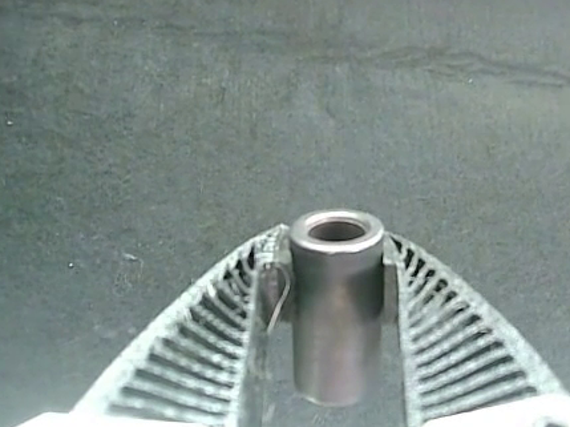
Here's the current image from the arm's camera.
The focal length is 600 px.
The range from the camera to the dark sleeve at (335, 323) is 12 centimetres.
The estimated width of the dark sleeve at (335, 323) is 2 centimetres.
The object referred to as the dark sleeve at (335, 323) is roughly 4 centimetres long.
